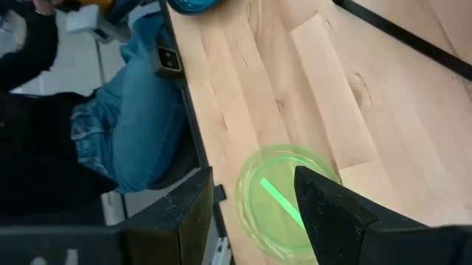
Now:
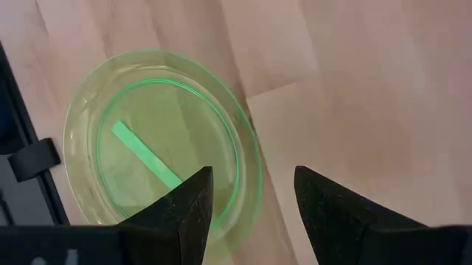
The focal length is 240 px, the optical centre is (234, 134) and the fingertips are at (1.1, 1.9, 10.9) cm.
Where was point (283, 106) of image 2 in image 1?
[359, 175]
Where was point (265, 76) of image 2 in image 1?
[348, 159]
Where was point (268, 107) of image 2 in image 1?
[351, 176]
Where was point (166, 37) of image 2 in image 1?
[293, 137]
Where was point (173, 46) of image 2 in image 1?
[297, 141]
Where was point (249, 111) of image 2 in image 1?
[340, 177]
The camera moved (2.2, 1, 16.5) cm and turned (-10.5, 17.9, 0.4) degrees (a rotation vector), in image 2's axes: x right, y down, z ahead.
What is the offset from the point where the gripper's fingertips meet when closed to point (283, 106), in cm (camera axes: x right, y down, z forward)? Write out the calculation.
Match in image 1: (359, 175)
Lens distortion: small
With the camera's turn undone = (359, 175) rotated by (10.5, -17.9, -0.4) degrees = (274, 128)
Shift in y = 128 - 106 = 22 px
Pixels from centre = 128 - 134 = -6 px
Depth = (focal length * move down - pixels from centre * move ahead) / shift = (240 * 1 - (-6) * 16.5) / 22 = (240 - (-99)) / 22 = 339 / 22 = 15.4 cm
Right of the camera = (x - centre x) * depth / focal length = (283 - 234) * 15.4 / 240 = 3.1 cm
Down from the camera = (y - centre y) * depth / focal length = (106 - 134) * 15.4 / 240 = -1.8 cm
From the fingertips = (right, down, depth) - fingertips = (3.1, -1.8, 15.4) - (1.1, 1.9, 10.9) = (2.0, -3.7, 4.5) cm
If I closed now, would that point be between the fingertips? no
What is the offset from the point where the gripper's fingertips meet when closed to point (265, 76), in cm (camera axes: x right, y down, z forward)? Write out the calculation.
Match in image 1: (348, 159)
Lens distortion: small
With the camera's turn undone = (348, 159) rotated by (10.5, -17.9, -0.4) degrees = (265, 114)
Shift in y = 114 - 76 = 38 px
Pixels from centre = 114 - 134 = -20 px
Depth = (focal length * move down - pixels from centre * move ahead) / shift = (240 * 1 - (-20) * 16.5) / 38 = (240 - (-330)) / 38 = 570 / 38 = 15.0 cm
Right of the camera = (x - centre x) * depth / focal length = (265 - 234) * 15.0 / 240 = 1.9 cm
Down from the camera = (y - centre y) * depth / focal length = (76 - 134) * 15.0 / 240 = -3.6 cm
From the fingertips = (right, down, depth) - fingertips = (1.9, -3.6, 15.0) - (1.1, 1.9, 10.9) = (0.8, -5.5, 4.1) cm
If I closed now, would that point be between the fingertips? no
